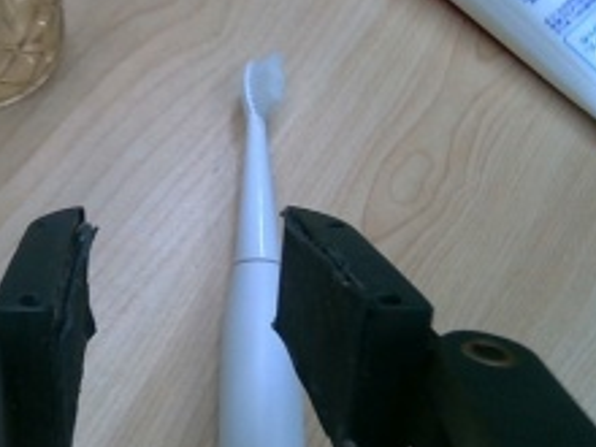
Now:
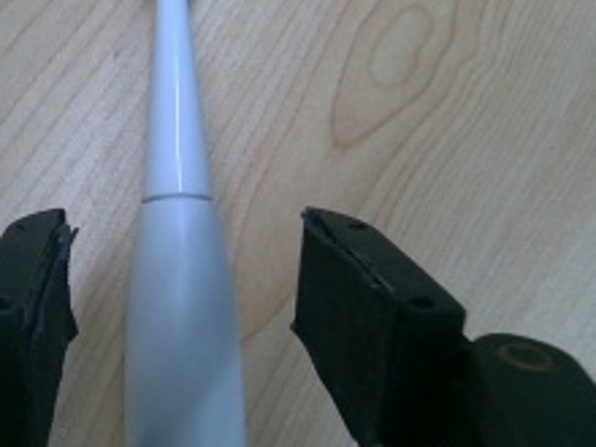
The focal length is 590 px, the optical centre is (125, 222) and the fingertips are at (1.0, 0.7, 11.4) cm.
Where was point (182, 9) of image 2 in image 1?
[263, 141]
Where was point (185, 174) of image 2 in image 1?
[265, 244]
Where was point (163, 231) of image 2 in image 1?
[247, 286]
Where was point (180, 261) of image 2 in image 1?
[260, 303]
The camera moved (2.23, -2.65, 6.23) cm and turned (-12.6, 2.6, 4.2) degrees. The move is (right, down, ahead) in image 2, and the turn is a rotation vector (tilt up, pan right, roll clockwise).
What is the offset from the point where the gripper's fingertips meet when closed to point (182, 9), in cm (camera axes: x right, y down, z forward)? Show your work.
Same point in image 1: (263, 141)
Lens distortion: small
With the camera's turn undone = (263, 141) rotated by (12.6, -2.6, -4.2) degrees = (231, -6)
Shift in x = 231 - 182 = 49 px
Pixels from centre = 231 - 125 = 106 px
Depth = (focal length · move right - pixels from centre · move ahead) / shift = (590 · 2.23 - 106 · 6.23) / 49 = (1315.7 - 660.38) / 49 = 655.32 / 49 = 13.4 cm
Right of the camera = (x - centre x) · depth / focal length = (182 - 125) · 13.4 / 590 = 1.3 cm
Down from the camera = (y - centre y) · depth / focal length = (9 - 222) · 13.4 / 590 = -4.8 cm
Offset = (right, down, depth) - fingertips = (1.3, -4.8, 13.4) - (1.0, 0.7, 11.4) = (0.3, -5.5, 2.0) cm
Between the fingers? no
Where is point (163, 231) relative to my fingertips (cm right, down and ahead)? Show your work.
Same point in image 1: (247, 286)
Lens distortion: small
With the camera's turn undone = (247, 286) rotated by (12.6, -2.6, -4.2) degrees = (219, 148)
Shift in y = 148 - 231 = -83 px
Pixels from centre = 148 - 222 = -74 px
Depth = (focal length · move down - pixels from centre · move ahead) / shift = (590 · (-2.65) - (-74) · 6.23) / (-83) = (-1563.5 - (-461.02)) / (-83) = -1102.48 / (-83) = 13.3 cm
Right of the camera = (x - centre x) · depth / focal length = (163 - 125) · 13.3 / 590 = 0.9 cm
Down from the camera = (y - centre y) · depth / focal length = (231 - 222) · 13.3 / 590 = 0.2 cm
Offset = (right, down, depth) - fingertips = (0.9, 0.2, 13.3) - (1.0, 0.7, 11.4) = (-0.1, -0.5, 1.9) cm
Between the fingers? no
